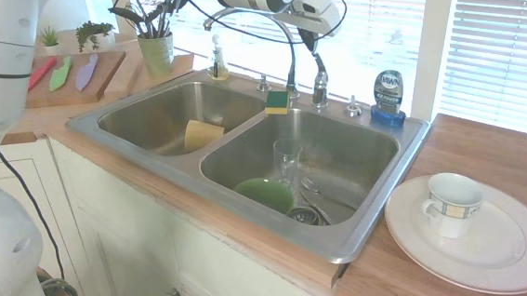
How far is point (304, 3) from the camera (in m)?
0.795
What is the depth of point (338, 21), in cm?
83.4
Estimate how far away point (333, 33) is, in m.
0.833
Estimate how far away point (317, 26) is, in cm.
85.2
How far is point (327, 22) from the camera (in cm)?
80.9
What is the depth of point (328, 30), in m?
0.828
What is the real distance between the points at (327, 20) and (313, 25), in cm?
5.9
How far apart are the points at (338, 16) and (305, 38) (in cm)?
13.7
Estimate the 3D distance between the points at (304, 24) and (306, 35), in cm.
5.2
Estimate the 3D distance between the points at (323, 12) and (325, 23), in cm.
2.5
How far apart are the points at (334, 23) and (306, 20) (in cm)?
7.5
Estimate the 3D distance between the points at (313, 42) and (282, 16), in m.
0.106
